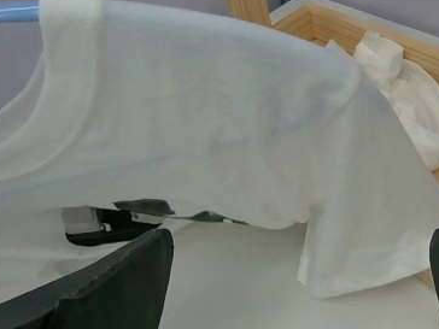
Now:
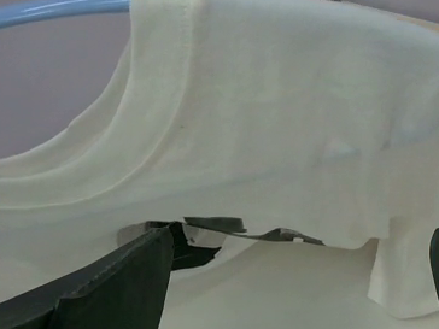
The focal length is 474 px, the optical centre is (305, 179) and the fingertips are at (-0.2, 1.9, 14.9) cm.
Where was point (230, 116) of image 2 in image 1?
[136, 106]
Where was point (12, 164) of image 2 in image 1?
out of view
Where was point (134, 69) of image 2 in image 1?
[49, 67]
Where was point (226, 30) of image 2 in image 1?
[123, 38]
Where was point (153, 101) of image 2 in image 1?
[69, 95]
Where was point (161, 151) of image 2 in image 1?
[80, 134]
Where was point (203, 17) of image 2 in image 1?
[102, 27]
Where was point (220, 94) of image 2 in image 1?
[124, 89]
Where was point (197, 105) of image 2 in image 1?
[109, 101]
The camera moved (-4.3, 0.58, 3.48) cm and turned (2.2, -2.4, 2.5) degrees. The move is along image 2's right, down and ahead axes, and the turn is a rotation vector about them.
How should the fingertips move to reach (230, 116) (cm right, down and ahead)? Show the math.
In image 1: (136, 106)
Lens distortion: small
Corrected for the turn = (136, 106) rotated by (-2.2, 2.4, -2.5) degrees = (156, 132)
Shift in x = 156 − 230 = -74 px
Pixels from centre = 156 − 305 = -149 px
Depth = (focal length × move right − pixels from centre × move ahead) / shift = (474 × (-4.3) − (-149) × 3.48) / (-74) = (-2038.2 − (-518.52)) / (-74) = -1519.68 / (-74) = 20.5 cm
Right of the camera = (x − centre x) × depth / focal length = (230 − 305) × 20.5 / 474 = -3.2 cm
Down from the camera = (y − centre y) × depth / focal length = (116 − 179) × 20.5 / 474 = -2.7 cm
Offset = (right, down, depth) − fingertips = (-3.2, -2.7, 20.5) − (-0.2, 1.9, 14.9) = (-3.0, -4.6, 5.6) cm
If I closed now, would that point be between the fingertips? no
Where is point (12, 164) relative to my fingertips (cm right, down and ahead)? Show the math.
In image 1: out of view, so can't triangulate
Depth ≈ 22.4 cm
Right of the camera ≈ -14.0 cm
Down from the camera ≈ -0.7 cm
Offset = (right, down, depth) − fingertips = (-14.0, -0.7, 22.4) − (-0.2, 1.9, 14.9) = (-13.8, -2.6, 7.5) cm
If I closed now, would that point be between the fingertips? no
